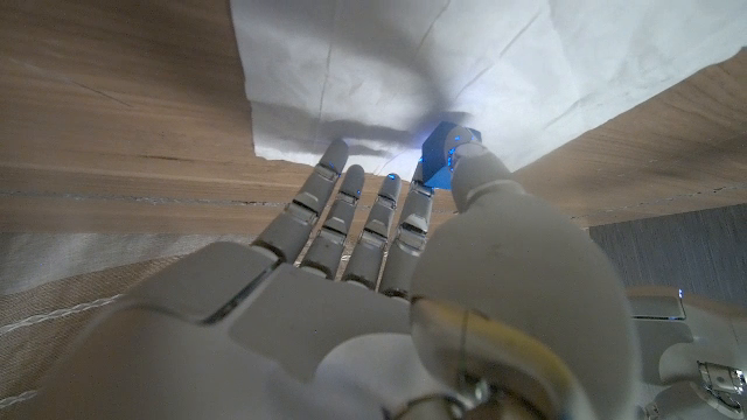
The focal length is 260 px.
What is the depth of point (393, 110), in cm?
14.9
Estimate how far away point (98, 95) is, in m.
0.124
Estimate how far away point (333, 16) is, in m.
0.092
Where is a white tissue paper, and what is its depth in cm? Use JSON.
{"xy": [525, 69], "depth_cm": 12.3}
